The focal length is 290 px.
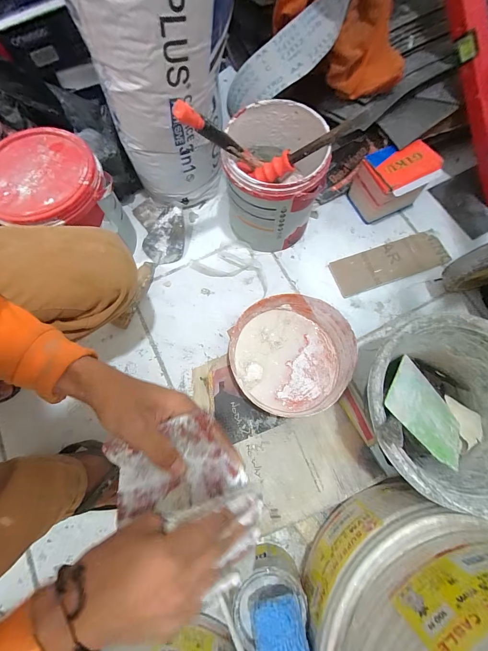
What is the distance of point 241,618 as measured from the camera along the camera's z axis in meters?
0.387

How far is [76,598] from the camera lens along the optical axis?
203 mm

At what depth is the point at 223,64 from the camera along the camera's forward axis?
73.3 cm

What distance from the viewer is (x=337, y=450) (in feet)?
1.589

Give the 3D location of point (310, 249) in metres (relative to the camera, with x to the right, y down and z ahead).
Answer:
(0.145, -0.164, 0.618)

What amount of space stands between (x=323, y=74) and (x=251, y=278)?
39.3cm

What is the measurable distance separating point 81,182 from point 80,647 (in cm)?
51.2

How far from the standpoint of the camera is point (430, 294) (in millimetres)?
585

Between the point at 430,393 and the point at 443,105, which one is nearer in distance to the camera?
the point at 430,393

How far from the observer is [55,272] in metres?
0.326

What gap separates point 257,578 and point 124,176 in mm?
732

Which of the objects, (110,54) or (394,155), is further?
(394,155)

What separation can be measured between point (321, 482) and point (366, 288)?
0.374 meters

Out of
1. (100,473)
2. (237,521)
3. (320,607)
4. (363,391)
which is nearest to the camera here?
(237,521)

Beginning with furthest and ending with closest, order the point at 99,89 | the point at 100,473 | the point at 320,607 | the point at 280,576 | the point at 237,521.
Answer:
1. the point at 99,89
2. the point at 100,473
3. the point at 280,576
4. the point at 320,607
5. the point at 237,521

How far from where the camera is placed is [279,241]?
0.577 m

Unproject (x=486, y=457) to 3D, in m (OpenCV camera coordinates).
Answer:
(0.359, 0.195, 0.422)

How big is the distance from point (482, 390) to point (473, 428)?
0.063 m

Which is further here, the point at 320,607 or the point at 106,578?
the point at 320,607

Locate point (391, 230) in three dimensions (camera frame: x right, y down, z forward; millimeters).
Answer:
(323, -209, 626)

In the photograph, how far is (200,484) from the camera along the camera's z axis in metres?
0.273

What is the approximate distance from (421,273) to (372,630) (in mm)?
567

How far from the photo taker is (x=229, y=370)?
0.531 metres
